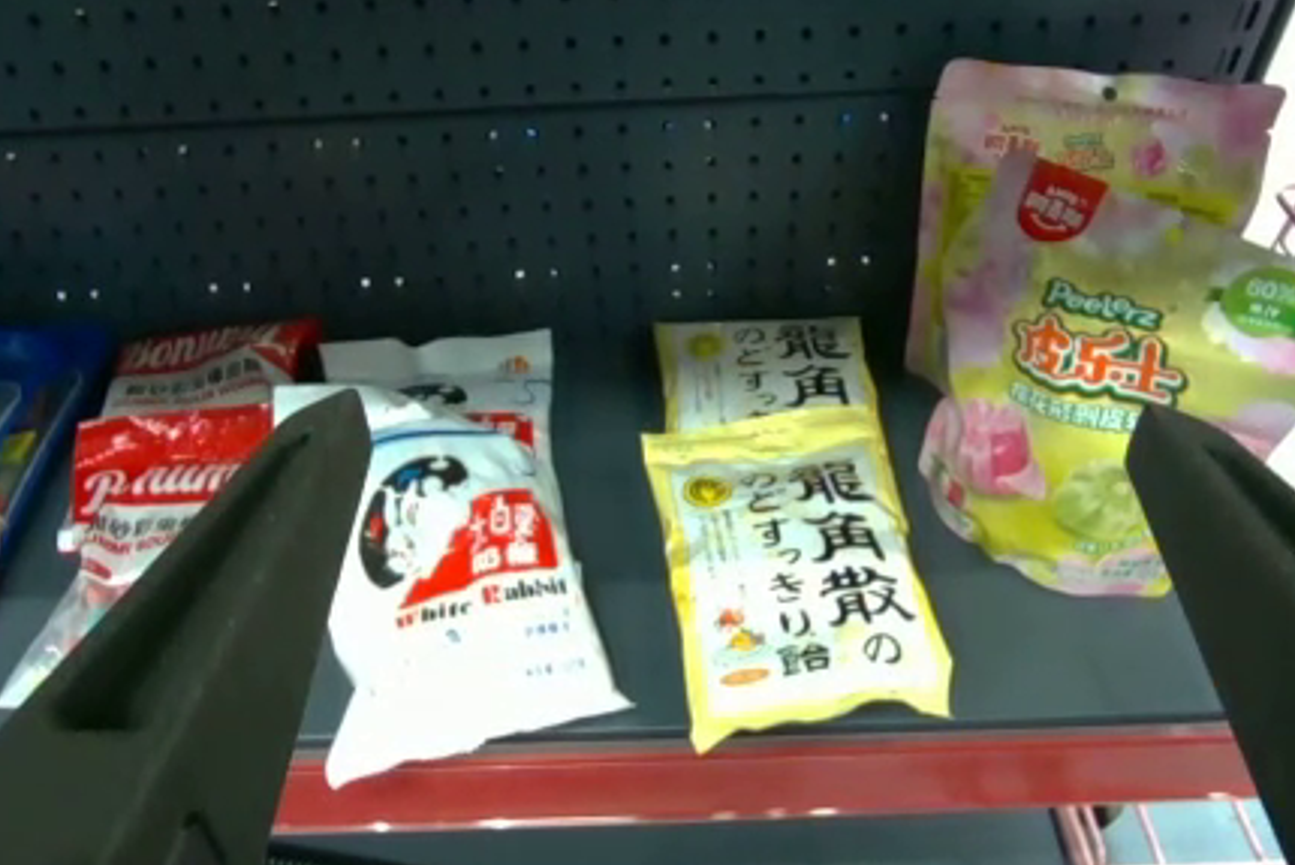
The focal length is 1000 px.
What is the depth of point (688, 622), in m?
0.42
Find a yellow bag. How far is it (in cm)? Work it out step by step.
Location: (814, 640)
Edge pixels: (677, 595), (908, 557)
Span in pixels = sqrt((908 - 677)^2 + (595 - 557)^2) = 234 px
Actual span ≈ 10.4 cm
Distance = focal length * actual span / span in pixels = 1000 * 10.4 / 234 = 44.4 cm
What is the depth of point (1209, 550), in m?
0.11
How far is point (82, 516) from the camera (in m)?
0.44
